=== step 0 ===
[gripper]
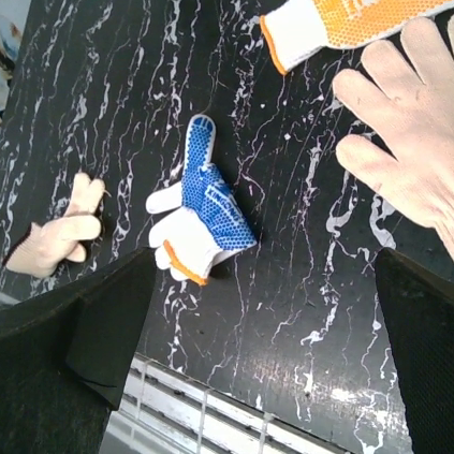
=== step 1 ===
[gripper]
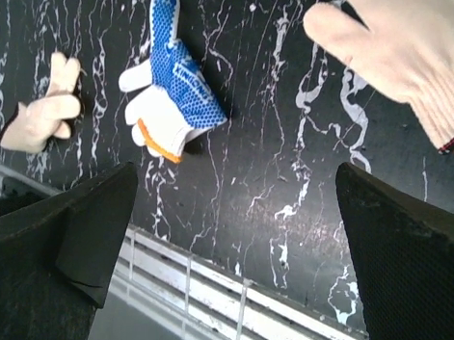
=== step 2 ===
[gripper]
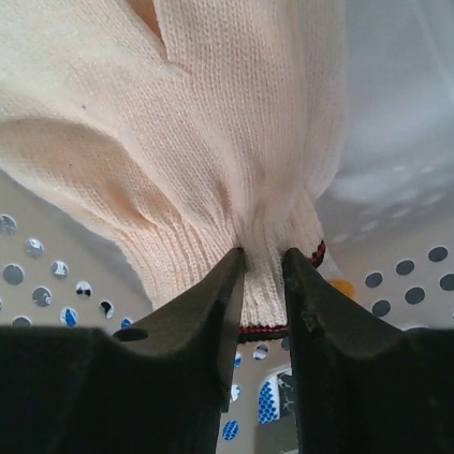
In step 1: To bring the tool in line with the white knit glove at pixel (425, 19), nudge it right.
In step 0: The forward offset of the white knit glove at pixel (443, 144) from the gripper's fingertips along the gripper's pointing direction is 165 millimetres.
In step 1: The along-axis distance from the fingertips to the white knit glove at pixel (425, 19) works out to 144 millimetres.
